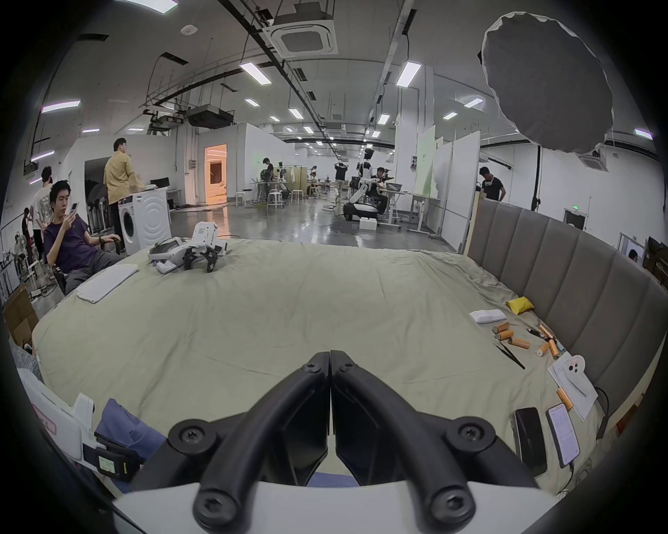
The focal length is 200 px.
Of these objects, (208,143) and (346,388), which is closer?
(346,388)

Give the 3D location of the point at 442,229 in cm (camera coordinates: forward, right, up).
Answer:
(309.0, 187.8, 66.4)

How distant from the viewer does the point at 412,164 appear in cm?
486.1

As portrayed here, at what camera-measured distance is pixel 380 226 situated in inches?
146.96

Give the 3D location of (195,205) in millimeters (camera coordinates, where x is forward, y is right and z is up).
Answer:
(5633, -4881, 2183)

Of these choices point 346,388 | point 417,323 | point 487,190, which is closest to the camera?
point 346,388

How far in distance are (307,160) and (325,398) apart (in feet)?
23.907

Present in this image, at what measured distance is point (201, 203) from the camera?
5905 mm

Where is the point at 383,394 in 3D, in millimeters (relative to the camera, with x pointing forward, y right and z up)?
(63, 18, -47)

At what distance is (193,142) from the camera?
5.032 meters

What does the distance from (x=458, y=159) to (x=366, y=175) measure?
5.750 feet

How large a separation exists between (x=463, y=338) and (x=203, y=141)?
27.867ft

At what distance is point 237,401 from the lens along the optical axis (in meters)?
0.257

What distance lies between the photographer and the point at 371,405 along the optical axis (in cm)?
6.1

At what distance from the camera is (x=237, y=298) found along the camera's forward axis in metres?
0.531

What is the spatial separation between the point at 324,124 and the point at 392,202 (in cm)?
466.3

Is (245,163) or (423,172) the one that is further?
(245,163)

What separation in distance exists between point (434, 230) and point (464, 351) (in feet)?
11.516

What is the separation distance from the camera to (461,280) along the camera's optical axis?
27.55 inches

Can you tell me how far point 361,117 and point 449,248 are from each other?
612.8 cm

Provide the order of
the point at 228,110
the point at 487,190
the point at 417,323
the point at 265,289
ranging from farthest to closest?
the point at 228,110, the point at 487,190, the point at 265,289, the point at 417,323

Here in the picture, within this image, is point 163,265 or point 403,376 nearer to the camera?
point 403,376

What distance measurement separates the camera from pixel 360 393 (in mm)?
67
